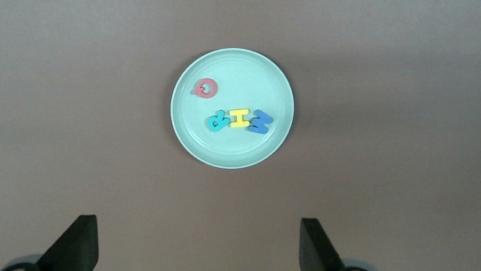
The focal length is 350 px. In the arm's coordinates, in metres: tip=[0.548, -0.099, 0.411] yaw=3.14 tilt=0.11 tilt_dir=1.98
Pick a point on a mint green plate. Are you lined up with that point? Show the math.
Mint green plate: pixel (240, 70)
Going straight down, the gripper lands at: (204, 97)
Offset right in the image ~ 0.062 m
Offset up in the image ~ 0.042 m
Image right, in the arm's axes = (cos(yaw), sin(yaw)) = (cos(3.14), sin(3.14)) = (-1.000, 0.002)
Image up, in the arm's axes = (-sin(yaw), cos(yaw)) = (-0.002, -1.000)
Move = offset right * image right + offset up * image up = 0.062 * (-1.000, 0.002) + 0.042 * (-0.002, -1.000) = (-0.062, -0.042) m
New position = tip + move = (0.548, -0.099) + (-0.062, -0.042) = (0.486, -0.141) m
Distance to move = sqrt((-0.062)**2 + (-0.042)**2) = 0.075 m
Lined up (within 0.02 m)? 0.075 >= 0.02, so no
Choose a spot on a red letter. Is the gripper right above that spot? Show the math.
Red letter: pixel (207, 89)
Going straight down, the gripper lands at: (204, 97)
Offset right in the image ~ 0.006 m
Offset up in the image ~ 0.013 m
Image right, in the arm's axes = (cos(yaw), sin(yaw)) = (cos(3.14), sin(3.14)) = (-1.000, 0.002)
Image up, in the arm's axes = (-sin(yaw), cos(yaw)) = (-0.002, -1.000)
Move = offset right * image right + offset up * image up = 0.006 * (-1.000, 0.002) + 0.013 * (-0.002, -1.000) = (-0.006, -0.013) m
New position = tip + move = (0.548, -0.099) + (-0.006, -0.013) = (0.542, -0.112) m
Distance to move = sqrt((-0.006)**2 + (-0.013)**2) = 0.014 m
Lined up (within 0.02 m)? 0.014 < 0.02, so yes
